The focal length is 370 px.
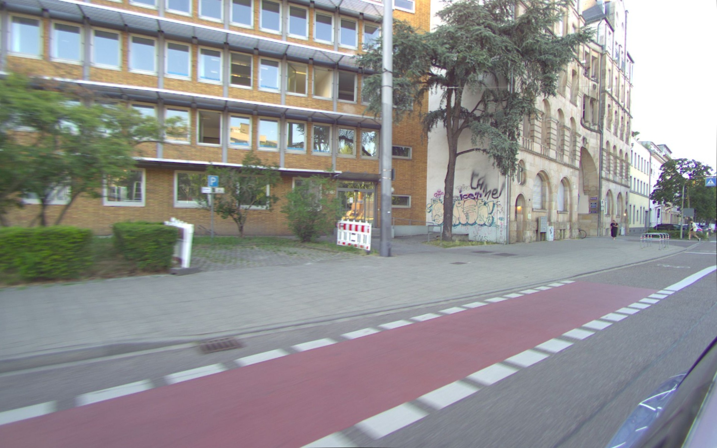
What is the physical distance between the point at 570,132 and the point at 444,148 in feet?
37.0

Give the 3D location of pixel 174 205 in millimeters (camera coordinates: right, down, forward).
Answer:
(-8996, -700, 18629)

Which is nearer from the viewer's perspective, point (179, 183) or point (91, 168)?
point (91, 168)

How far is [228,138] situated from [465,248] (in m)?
13.0

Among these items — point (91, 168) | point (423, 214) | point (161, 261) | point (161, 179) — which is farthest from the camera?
point (423, 214)

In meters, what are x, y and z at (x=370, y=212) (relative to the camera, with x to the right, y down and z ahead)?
(1.03, -0.41, 23.33)

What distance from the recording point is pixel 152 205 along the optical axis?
18.2m

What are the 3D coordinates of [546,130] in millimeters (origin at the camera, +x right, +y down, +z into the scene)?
(13157, -5841, 25228)

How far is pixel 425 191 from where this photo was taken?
24.6 metres

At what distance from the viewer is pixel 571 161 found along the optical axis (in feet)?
91.1

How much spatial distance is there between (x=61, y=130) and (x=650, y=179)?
220 feet

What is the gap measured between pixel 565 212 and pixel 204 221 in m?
25.3

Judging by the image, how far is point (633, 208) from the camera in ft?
150

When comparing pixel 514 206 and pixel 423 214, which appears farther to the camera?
pixel 423 214

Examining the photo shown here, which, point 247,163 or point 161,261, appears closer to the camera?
point 161,261

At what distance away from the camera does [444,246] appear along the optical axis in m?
16.5

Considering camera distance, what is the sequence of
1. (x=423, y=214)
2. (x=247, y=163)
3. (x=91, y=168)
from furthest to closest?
(x=423, y=214) > (x=247, y=163) > (x=91, y=168)

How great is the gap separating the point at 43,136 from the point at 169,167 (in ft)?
36.8

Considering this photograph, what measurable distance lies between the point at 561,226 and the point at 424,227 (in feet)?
37.4

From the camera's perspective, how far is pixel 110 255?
34.4 ft

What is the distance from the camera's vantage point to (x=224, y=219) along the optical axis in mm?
19441

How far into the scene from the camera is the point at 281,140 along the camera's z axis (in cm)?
2030

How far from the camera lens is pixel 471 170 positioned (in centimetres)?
2238
